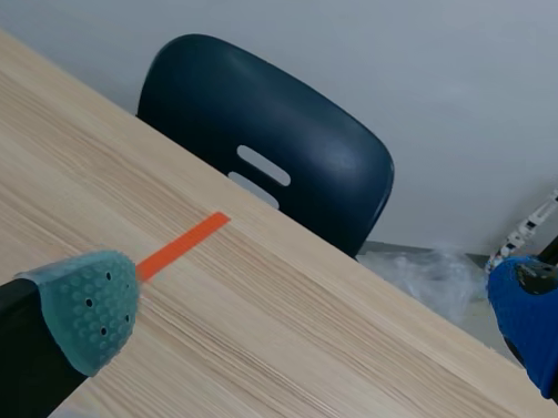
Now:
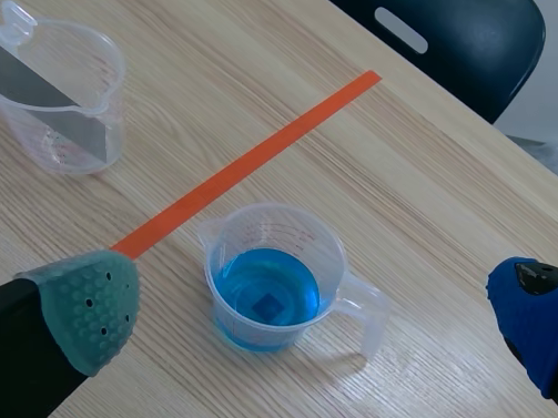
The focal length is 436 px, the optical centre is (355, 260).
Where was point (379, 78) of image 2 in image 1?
[228, 219]
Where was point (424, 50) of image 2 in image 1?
[288, 183]
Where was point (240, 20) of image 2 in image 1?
[69, 168]
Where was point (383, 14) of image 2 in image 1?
[245, 151]
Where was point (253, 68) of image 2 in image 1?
[78, 219]
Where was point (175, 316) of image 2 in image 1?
out of view
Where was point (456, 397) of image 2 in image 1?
out of view
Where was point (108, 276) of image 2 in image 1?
on the gripper
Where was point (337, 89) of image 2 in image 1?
[179, 234]
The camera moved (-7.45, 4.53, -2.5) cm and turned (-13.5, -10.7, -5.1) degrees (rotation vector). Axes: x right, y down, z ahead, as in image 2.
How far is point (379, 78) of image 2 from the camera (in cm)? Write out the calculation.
Match in image 1: (228, 219)
Lens distortion: small
Corrected for the turn = (228, 219) rotated by (13.5, 10.7, 5.1) degrees = (317, 106)
Parallax in x = 317 - 379 = -62 px
Pixels from centre = 317 - 355 = -38 px
Depth = (focal length · move right - pixels from centre · move ahead) / parallax = (436 · (-7.45) - (-38) · (-2.5)) / (-62) = (-3248.2 - 95) / (-62) = -3343.2 / (-62) = 53.9 cm
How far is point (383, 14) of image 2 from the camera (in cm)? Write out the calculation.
Match in image 1: (245, 151)
Lens distortion: small
Corrected for the turn = (245, 151) rotated by (13.5, 10.7, 5.1) degrees = (338, 31)
Parallax in x = 338 - 383 = -45 px
Pixels from centre = 338 - 355 = -17 px
Depth = (focal length · move right - pixels from centre · move ahead) / parallax = (436 · (-7.45) - (-17) · (-2.5)) / (-45) = (-3248.2 - 42.5) / (-45) = -3290.7 / (-45) = 73.1 cm
